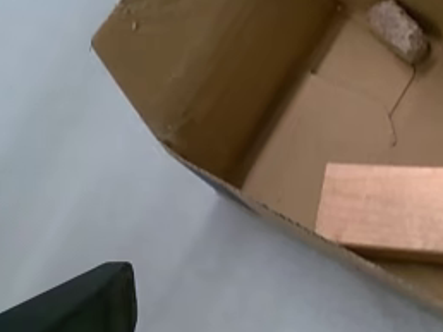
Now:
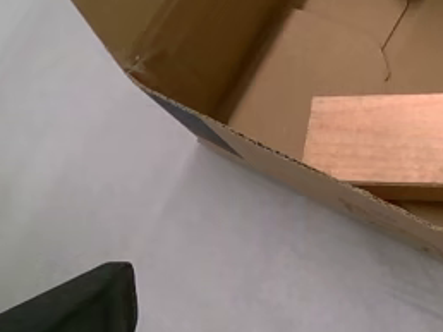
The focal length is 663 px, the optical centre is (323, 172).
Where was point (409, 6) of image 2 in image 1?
[415, 76]
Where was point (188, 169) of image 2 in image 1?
[207, 219]
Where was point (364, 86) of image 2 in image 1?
[372, 151]
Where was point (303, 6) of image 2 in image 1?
[316, 70]
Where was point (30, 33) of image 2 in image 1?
[57, 80]
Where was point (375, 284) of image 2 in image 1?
out of view
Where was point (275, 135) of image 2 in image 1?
[289, 192]
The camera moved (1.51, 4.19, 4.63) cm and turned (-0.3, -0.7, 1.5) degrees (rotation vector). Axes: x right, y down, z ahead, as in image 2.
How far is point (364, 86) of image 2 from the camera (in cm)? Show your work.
Match in image 1: (372, 151)
Lens distortion: small
Without the rotation = (372, 151) rotated by (0.3, 0.7, -1.5) degrees = (380, 146)
Parallax in y = 146 - 86 = 60 px
Pixels from centre = 146 - 172 = -26 px
Depth = (focal length * move down - pixels from centre * move ahead) / parallax = (663 * 4.19 - (-26) * 4.63) / 60 = (2777.97 - (-120.38)) / 60 = 2898.35 / 60 = 48.3 cm
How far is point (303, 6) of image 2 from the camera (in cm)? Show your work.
Match in image 1: (316, 70)
Lens distortion: small
Without the rotation = (316, 70) rotated by (0.3, 0.7, -1.5) degrees = (321, 67)
Parallax in y = 67 - 6 = 61 px
Pixels from centre = 67 - 172 = -105 px
Depth = (focal length * move down - pixels from centre * move ahead) / parallax = (663 * 4.19 - (-105) * 4.63) / 61 = (2777.97 - (-486.15)) / 61 = 3264.12 / 61 = 53.5 cm
